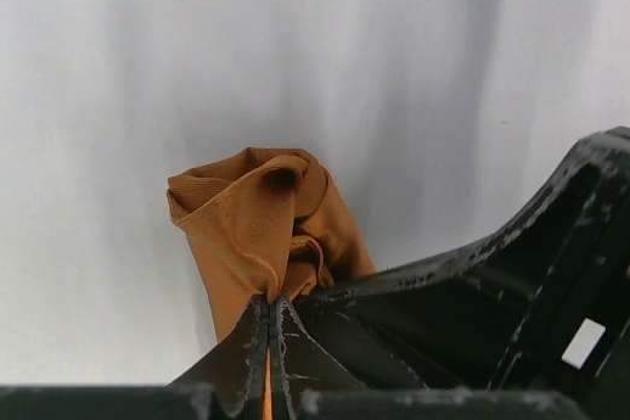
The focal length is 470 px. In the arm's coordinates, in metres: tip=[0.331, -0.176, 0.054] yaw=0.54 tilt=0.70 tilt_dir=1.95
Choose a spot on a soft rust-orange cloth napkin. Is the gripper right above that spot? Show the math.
Soft rust-orange cloth napkin: at (265, 220)
Spot straight below the gripper: (253, 267)
Gap right in the image ≈ 0.001 m
Gap up in the image ≈ 0.024 m
Image right, in the arm's axes = (cos(yaw), sin(yaw)) = (cos(0.54), sin(0.54)) = (0.858, 0.514)
Image up, in the arm's axes = (-sin(yaw), cos(yaw)) = (-0.514, 0.858)
Move = gap right · image right + gap up · image up = 0.001 · (0.858, 0.514) + 0.024 · (-0.514, 0.858) = (-0.011, 0.021) m
Goal = tip + move = (0.331, -0.176) + (-0.011, 0.021) = (0.320, -0.155) m
Distance to move = √((-0.011)² + 0.021²) = 0.024 m
Lined up (within 0.02 m)? 0.024 ≥ 0.02, so no
